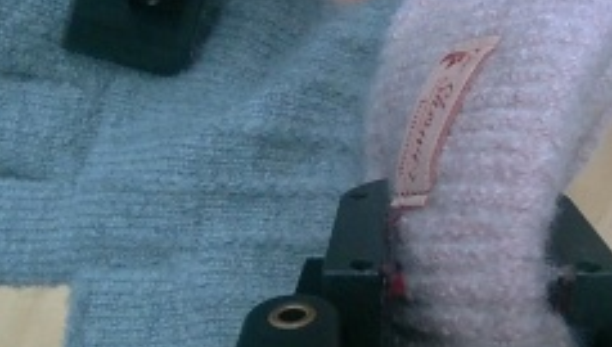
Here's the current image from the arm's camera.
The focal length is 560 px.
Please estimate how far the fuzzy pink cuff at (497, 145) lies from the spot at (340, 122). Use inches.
Approximately 2.3 in.
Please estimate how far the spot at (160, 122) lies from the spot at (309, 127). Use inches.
Approximately 1.5 in.
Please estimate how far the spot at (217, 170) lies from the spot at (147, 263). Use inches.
Approximately 1.0 in.
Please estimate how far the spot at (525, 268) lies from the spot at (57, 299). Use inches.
Approximately 11.6 in.
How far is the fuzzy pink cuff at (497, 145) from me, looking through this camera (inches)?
That's 3.4 in.
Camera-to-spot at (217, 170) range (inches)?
5.2 in.
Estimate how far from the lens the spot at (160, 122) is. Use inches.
Approximately 5.7 in.
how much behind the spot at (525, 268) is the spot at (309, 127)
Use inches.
Just about 2.4 in.
